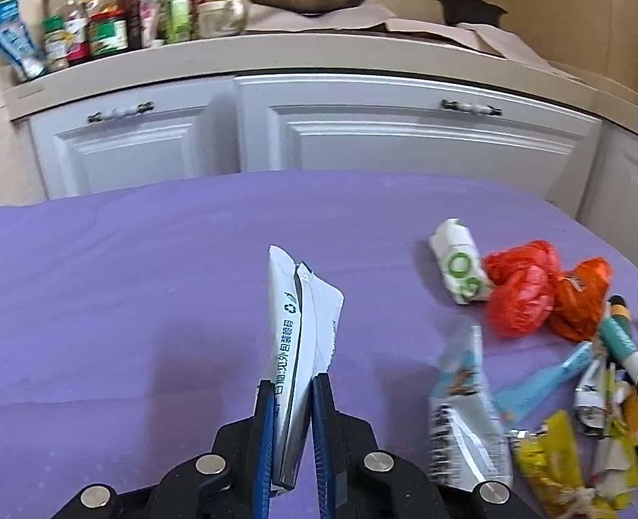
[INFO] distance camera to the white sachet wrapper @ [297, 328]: 12.7 centimetres
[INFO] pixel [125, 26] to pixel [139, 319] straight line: 59.9 centimetres
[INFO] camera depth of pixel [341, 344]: 21.0 centimetres
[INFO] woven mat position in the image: not in frame
